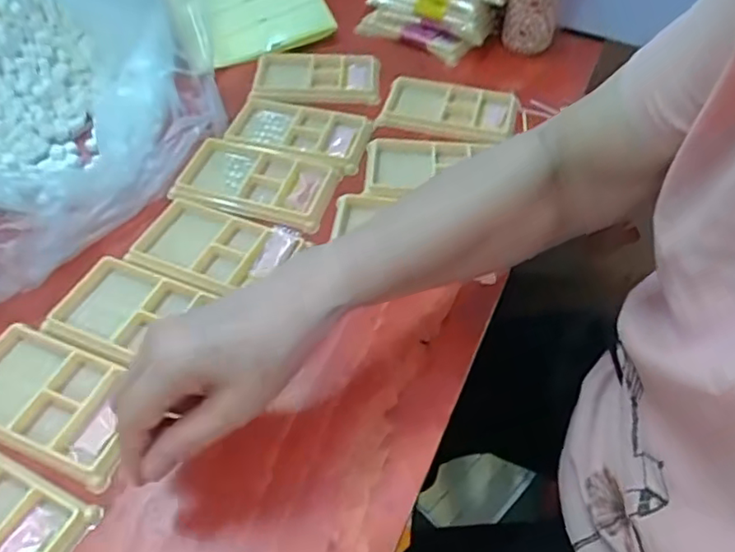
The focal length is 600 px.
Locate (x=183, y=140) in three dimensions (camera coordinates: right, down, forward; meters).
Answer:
(-0.173, -0.127, 0.560)

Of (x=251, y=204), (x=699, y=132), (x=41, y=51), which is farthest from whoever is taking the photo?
(x=41, y=51)

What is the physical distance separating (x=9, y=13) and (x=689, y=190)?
2.094 ft

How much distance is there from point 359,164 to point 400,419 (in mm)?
261

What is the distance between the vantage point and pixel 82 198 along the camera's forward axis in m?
0.497

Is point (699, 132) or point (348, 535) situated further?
point (348, 535)

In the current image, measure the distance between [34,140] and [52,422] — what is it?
293mm

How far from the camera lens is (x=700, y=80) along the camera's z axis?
29.5 cm

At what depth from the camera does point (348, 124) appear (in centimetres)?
59.9

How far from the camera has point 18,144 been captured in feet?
1.793

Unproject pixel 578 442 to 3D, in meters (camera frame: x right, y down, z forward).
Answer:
(0.158, 0.125, 0.447)

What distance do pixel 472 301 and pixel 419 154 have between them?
0.612ft

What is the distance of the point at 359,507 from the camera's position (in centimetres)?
36.5

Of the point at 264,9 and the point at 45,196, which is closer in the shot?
the point at 45,196

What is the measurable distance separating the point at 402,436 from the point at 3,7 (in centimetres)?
57.4

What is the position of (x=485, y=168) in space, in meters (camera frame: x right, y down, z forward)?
(0.077, -0.070, 0.391)

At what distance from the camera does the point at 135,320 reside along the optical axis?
44.1 centimetres

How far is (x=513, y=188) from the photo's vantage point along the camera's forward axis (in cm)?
38.0

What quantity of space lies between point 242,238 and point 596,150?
28.8cm

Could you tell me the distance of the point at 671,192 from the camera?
12.89 inches

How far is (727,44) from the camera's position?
11.06 inches

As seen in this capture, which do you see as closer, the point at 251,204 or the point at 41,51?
the point at 251,204

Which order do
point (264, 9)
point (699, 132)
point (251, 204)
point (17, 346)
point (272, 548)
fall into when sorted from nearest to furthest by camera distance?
1. point (699, 132)
2. point (272, 548)
3. point (17, 346)
4. point (251, 204)
5. point (264, 9)
